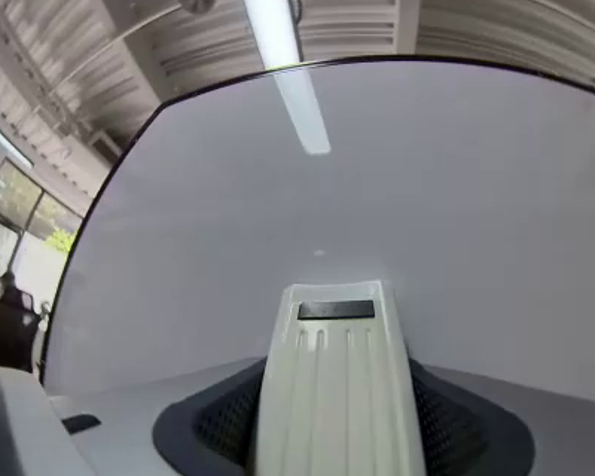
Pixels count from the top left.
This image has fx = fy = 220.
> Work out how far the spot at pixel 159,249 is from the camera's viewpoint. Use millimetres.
~175 mm
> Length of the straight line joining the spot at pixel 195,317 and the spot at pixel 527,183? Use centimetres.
~23.0 cm
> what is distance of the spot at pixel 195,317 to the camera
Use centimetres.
~13.3 cm
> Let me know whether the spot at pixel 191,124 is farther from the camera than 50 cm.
No
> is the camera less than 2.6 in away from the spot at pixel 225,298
No
